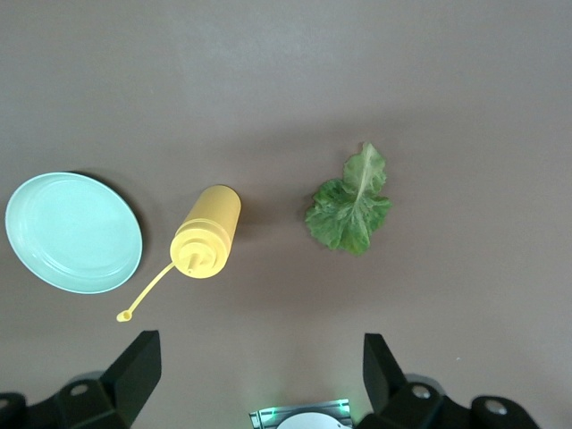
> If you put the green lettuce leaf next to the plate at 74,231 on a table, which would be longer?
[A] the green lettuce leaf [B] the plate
B
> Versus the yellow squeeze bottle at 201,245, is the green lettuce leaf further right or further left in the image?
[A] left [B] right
B
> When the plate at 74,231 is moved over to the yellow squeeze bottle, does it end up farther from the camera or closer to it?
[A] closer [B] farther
A
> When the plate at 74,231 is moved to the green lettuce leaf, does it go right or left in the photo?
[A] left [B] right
B
